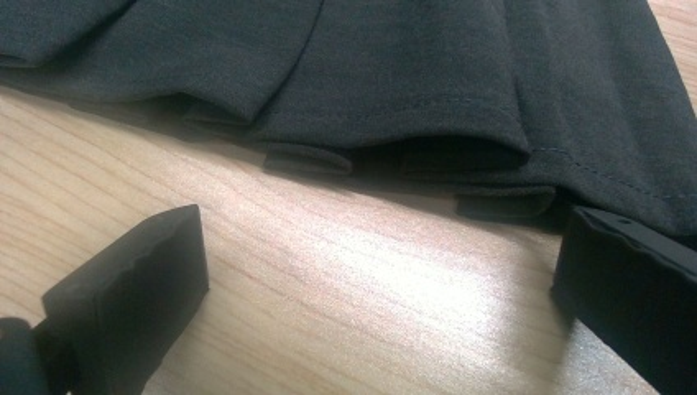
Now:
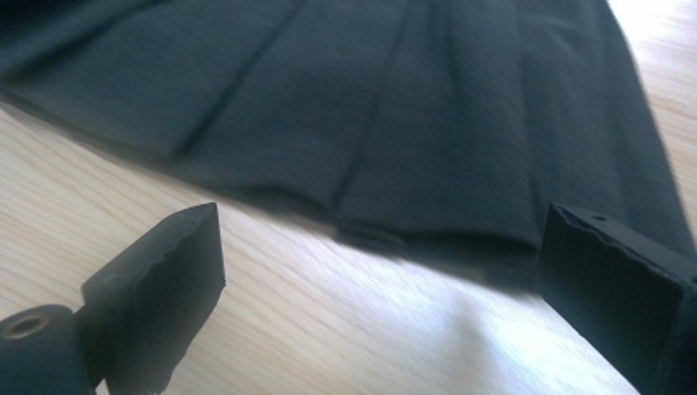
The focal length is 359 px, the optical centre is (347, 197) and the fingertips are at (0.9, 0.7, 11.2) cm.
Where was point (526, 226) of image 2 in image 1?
[510, 125]
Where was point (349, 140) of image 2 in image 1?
[282, 48]
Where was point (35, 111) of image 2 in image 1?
out of view
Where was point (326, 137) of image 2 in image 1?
[254, 45]
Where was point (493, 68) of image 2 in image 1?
out of view
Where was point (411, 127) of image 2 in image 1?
[360, 30]
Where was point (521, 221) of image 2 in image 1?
[503, 119]
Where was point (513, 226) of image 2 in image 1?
[493, 124]
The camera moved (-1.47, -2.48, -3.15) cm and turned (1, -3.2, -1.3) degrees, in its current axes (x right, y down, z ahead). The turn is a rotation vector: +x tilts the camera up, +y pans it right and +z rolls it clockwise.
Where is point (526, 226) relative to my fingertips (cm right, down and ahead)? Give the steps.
Match in image 1: (510, 125)
Lens distortion: small
Corrected for the turn = (510, 125) rotated by (-1, 3.2, 1.3) degrees = (536, 134)
Shift in y = 134 - 226 = -92 px
Pixels from centre = 134 - 197 = -63 px
Depth = (focal length × move down - pixels from centre × move ahead) / shift = (359 × (-2.48) - (-63) × (-3.15)) / (-92) = (-890.32 - 198.45) / (-92) = -1088.77 / (-92) = 11.8 cm
Right of the camera = (x - centre x) × depth / focal length = (526 - 347) × 11.8 / 359 = 5.9 cm
Down from the camera = (y - centre y) × depth / focal length = (226 - 197) × 11.8 / 359 = 1.0 cm
From the fingertips = (right, down, depth) - fingertips = (5.9, 1.0, 11.8) - (0.9, 0.7, 11.2) = (5.0, 0.3, 0.6) cm
Would closing now pinch that exact spot? no
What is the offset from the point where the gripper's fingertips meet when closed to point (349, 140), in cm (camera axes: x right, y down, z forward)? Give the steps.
Match in image 1: (282, 48)
Lens distortion: small
Corrected for the turn = (282, 48) rotated by (-1, 3.2, 1.3) degrees = (306, 55)
Shift in y = 55 - 140 = -85 px
Pixels from centre = 55 - 197 = -142 px
Depth = (focal length × move down - pixels from centre × move ahead) / shift = (359 × (-2.48) - (-142) × (-3.15)) / (-85) = (-890.32 - 447.3) / (-85) = -1337.62 / (-85) = 15.7 cm
Right of the camera = (x - centre x) × depth / focal length = (349 - 347) × 15.7 / 359 = 0.1 cm
Down from the camera = (y - centre y) × depth / focal length = (140 - 197) × 15.7 / 359 = -2.5 cm
From the fingertips = (right, down, depth) - fingertips = (0.1, -2.5, 15.7) - (0.9, 0.7, 11.2) = (-0.8, -3.2, 4.5) cm
Would closing now pinch that exact spot? no
